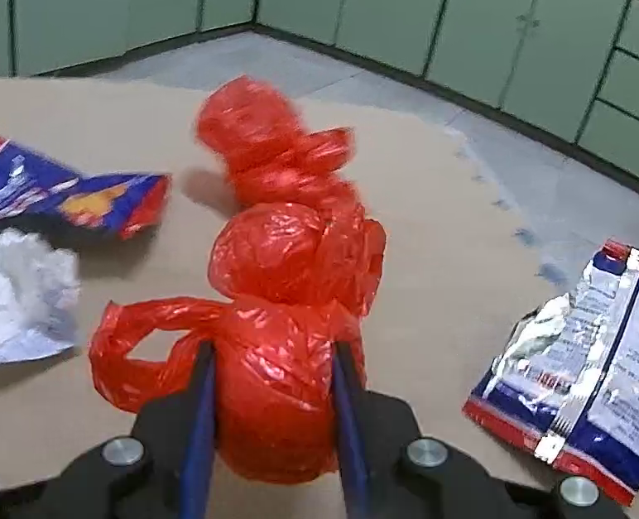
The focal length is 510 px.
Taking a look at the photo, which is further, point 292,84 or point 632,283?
point 292,84

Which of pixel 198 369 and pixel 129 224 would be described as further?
pixel 129 224

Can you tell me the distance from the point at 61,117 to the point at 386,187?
24.9cm

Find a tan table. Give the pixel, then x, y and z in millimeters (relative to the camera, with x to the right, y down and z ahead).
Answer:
(439,262), at (70, 2, 291)

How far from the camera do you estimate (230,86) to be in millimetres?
284

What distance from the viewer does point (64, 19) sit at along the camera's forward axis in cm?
144.2

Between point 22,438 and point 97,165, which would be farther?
point 97,165

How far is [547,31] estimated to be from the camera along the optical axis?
176.3cm

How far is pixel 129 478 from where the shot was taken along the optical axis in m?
0.071

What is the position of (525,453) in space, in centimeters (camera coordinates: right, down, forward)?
(9.0, 8.4, 19.7)

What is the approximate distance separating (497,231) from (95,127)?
29.4 centimetres

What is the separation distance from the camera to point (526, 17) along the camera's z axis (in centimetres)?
177.8

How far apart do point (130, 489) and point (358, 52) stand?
2.381m

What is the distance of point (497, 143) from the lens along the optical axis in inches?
74.52

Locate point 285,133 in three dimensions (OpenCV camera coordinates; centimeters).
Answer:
(-1.8, -7.1, 28.1)

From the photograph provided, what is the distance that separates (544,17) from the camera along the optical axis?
174.0 centimetres

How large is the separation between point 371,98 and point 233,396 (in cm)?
198.5

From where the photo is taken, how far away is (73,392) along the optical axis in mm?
178
